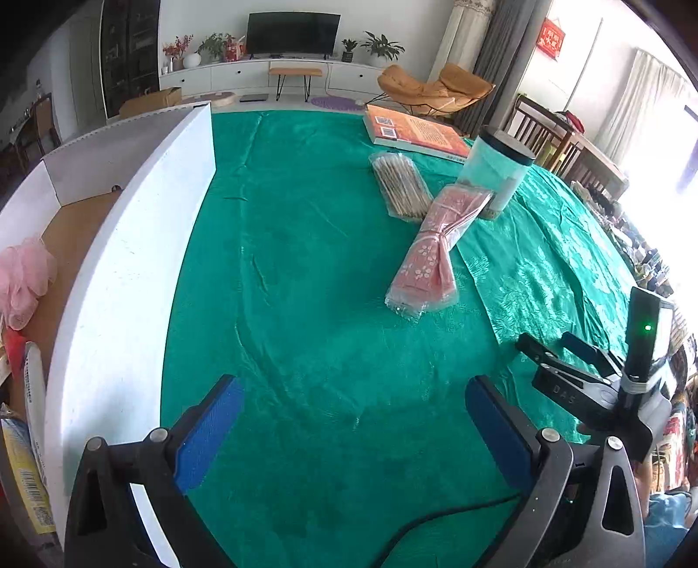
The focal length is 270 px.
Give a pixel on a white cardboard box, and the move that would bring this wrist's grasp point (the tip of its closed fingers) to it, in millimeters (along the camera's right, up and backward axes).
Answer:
[127,244], offset (-130, 66, 19)

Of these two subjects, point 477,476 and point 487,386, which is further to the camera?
point 477,476

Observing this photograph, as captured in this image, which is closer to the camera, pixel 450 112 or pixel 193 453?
pixel 193 453

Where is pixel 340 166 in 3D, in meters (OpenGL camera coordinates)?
(-0.018, 0.183, -0.339)

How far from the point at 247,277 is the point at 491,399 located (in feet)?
0.65

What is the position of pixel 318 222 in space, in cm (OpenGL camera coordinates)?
(-3.5, 7.9, -26.6)

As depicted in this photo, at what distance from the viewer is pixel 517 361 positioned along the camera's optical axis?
0.22 metres

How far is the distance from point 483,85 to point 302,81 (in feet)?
5.28

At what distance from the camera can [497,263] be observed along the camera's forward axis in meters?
0.29

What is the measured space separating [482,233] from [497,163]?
96mm

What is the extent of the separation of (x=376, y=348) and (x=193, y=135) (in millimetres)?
262

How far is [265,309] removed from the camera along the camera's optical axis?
0.660 feet

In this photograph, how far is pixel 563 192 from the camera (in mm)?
569

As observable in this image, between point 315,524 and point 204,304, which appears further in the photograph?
point 204,304

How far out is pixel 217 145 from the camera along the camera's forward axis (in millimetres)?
334

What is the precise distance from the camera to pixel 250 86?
5.962ft

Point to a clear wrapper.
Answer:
(430, 251)

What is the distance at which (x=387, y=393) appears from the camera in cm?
18.2

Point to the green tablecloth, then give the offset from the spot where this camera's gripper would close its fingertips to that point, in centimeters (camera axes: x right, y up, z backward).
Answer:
[305,306], offset (-3.8, 3.0, -7.9)

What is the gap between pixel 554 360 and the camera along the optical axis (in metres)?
0.17

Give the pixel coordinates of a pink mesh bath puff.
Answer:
[24, 279]
